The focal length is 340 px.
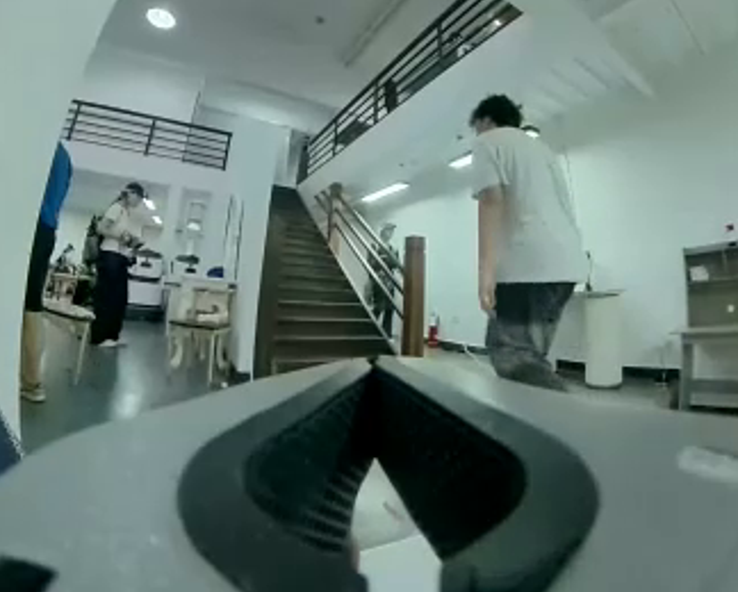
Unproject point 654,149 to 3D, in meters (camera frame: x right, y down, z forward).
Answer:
(2.434, -1.067, 2.230)

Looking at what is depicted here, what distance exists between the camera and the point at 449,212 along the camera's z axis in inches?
173.30

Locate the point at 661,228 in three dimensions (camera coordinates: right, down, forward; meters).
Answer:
(2.362, -0.393, 2.284)

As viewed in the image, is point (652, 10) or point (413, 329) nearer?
point (652, 10)

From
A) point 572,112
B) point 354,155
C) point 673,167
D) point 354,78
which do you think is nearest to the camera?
point 673,167

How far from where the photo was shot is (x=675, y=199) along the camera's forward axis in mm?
2157

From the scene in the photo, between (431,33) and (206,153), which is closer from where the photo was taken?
(431,33)

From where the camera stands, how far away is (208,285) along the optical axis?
2.59 m

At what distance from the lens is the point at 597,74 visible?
2224 millimetres

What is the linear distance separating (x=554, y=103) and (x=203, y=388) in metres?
3.84

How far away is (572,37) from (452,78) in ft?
4.06

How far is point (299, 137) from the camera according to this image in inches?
251.77

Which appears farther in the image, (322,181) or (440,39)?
(322,181)

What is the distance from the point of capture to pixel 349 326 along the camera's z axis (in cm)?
335.2

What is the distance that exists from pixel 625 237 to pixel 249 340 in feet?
10.27

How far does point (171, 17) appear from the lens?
4.02 meters

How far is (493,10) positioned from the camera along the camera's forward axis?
2490mm

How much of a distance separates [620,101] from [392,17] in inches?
155.39

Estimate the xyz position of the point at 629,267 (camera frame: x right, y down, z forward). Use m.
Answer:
(2.187, -0.122, 2.545)

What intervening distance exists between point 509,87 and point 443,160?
5.898 ft

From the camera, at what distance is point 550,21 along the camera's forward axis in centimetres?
148.4

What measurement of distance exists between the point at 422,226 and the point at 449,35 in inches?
103.66

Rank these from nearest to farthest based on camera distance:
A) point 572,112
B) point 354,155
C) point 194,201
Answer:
point 572,112 → point 354,155 → point 194,201
